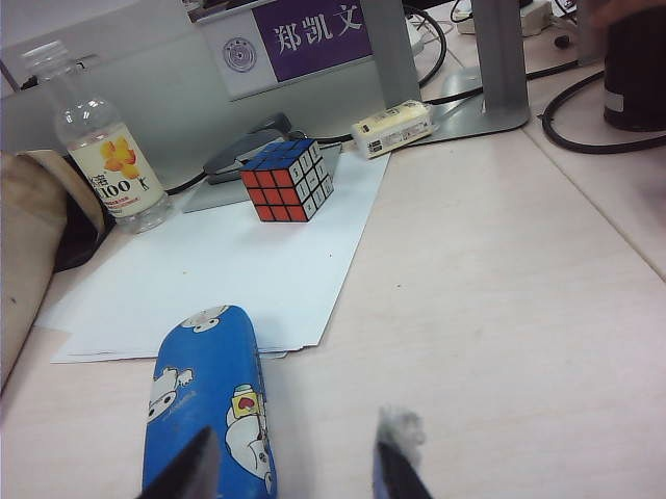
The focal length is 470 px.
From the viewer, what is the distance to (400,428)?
9.35 inches

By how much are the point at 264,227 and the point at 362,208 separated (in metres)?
0.099

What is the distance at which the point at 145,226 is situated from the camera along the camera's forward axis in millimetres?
533

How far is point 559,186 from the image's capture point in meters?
0.366

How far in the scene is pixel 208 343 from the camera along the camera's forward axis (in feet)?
0.927

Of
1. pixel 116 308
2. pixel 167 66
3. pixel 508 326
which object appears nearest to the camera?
pixel 508 326

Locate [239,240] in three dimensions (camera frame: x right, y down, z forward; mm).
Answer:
(-95, -7, 451)

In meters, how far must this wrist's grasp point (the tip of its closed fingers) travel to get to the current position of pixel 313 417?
0.172

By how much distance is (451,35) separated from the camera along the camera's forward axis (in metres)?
0.811

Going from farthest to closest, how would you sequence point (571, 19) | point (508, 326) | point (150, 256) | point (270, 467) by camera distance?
1. point (571, 19)
2. point (150, 256)
3. point (508, 326)
4. point (270, 467)

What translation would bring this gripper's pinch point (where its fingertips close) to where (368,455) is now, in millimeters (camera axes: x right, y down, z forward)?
(23, 64, 135)

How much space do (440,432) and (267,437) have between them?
8.5 centimetres

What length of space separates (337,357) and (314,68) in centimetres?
36.1

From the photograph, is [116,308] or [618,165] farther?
[116,308]

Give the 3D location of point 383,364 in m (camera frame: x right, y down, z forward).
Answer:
(0.026, 0.068, 0.274)

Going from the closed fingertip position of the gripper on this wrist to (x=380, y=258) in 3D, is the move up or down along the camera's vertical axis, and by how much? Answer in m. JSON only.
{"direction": "up", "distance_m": 0.029}

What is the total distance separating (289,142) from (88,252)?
264 millimetres

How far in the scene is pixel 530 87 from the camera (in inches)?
21.26

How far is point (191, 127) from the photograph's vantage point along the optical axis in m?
0.583

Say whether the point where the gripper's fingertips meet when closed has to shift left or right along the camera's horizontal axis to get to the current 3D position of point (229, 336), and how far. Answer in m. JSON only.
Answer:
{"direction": "left", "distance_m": 0.057}

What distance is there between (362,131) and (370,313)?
0.251m

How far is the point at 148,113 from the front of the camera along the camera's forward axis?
0.575 meters

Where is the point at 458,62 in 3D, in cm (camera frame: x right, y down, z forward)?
(17.2, -26.6, 68.3)

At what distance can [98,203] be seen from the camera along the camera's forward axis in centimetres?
56.0

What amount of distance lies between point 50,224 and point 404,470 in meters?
0.569

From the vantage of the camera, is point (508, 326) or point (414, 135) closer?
point (508, 326)

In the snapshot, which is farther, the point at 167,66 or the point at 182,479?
the point at 167,66
